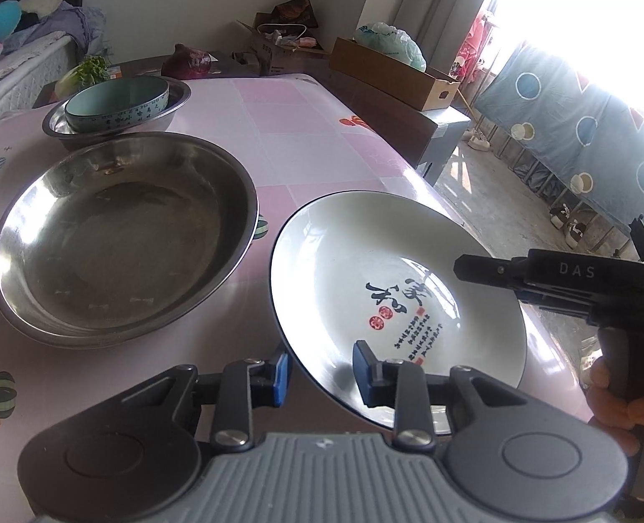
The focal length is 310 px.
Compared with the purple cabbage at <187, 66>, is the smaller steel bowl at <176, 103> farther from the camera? no
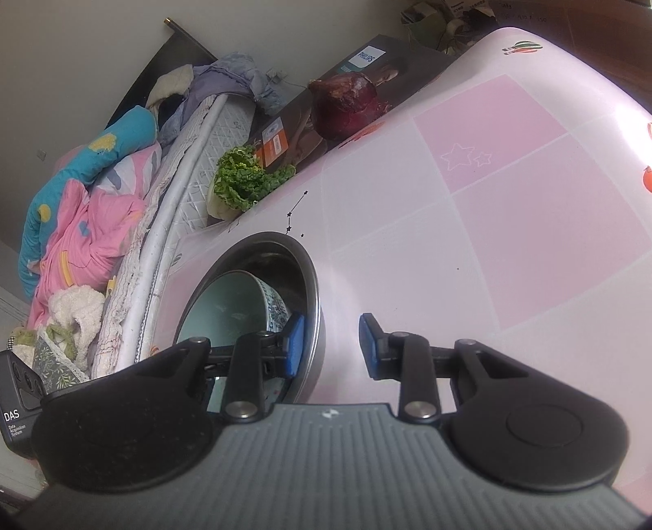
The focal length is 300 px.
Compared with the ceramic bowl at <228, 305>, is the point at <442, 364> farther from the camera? no
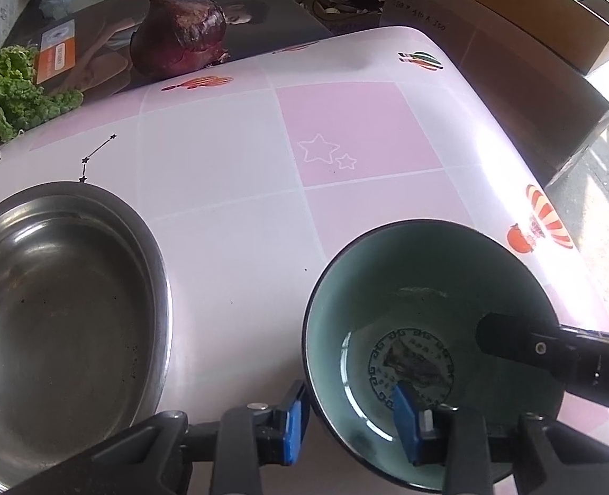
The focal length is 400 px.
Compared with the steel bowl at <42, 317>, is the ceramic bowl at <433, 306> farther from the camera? no
